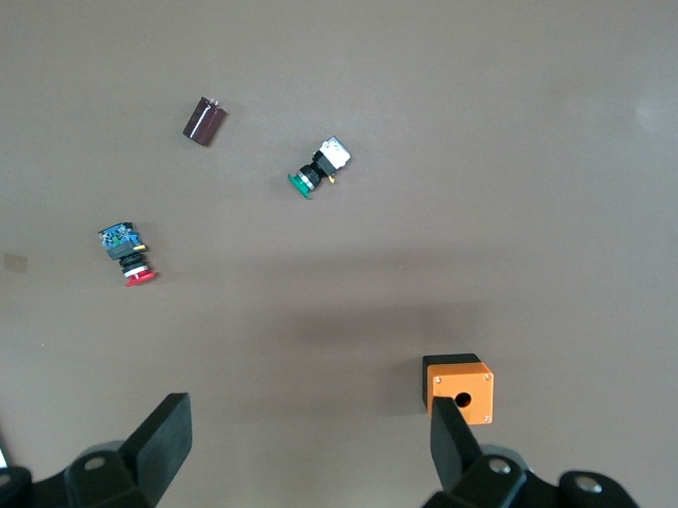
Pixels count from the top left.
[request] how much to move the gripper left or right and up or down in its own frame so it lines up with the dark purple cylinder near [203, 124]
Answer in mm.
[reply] Move the gripper 152 millimetres left and 179 millimetres up.
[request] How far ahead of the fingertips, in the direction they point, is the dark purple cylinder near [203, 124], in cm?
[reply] 35.4 centimetres in the pointing direction.
